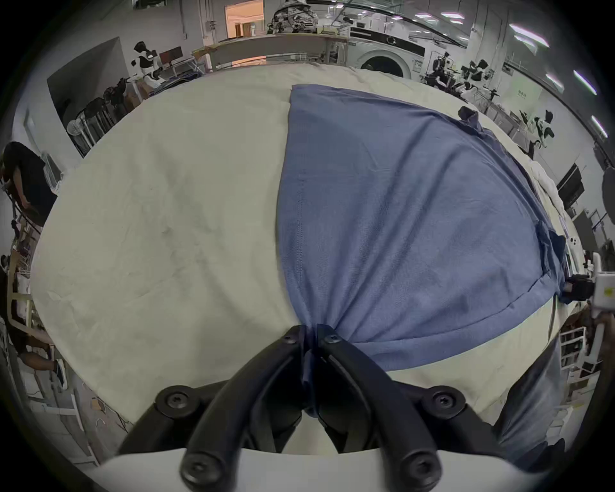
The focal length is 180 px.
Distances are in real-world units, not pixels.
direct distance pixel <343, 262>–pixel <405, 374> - 5.5 inches.
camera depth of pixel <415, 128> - 9.5 inches.
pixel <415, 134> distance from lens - 9.1 inches.
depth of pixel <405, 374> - 5.6 inches.
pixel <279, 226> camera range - 6.4 inches.
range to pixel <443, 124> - 10.9 inches.
